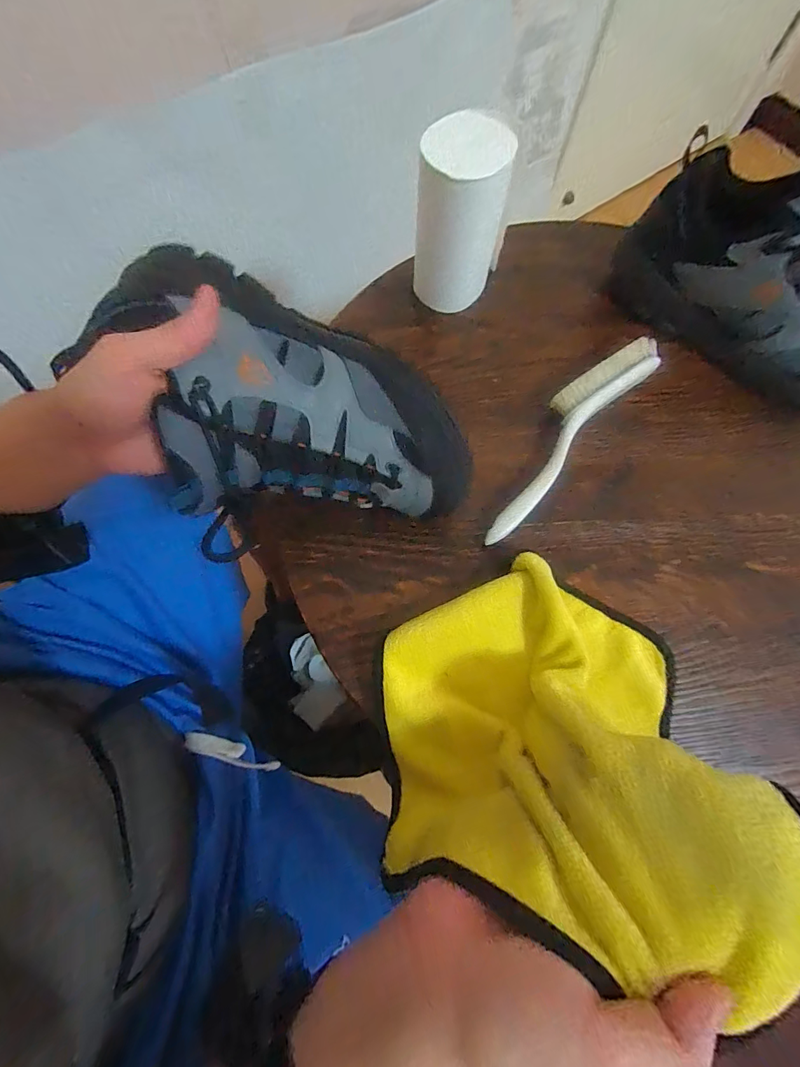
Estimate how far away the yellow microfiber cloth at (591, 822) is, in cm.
25.4
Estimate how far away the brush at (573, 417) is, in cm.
37.1
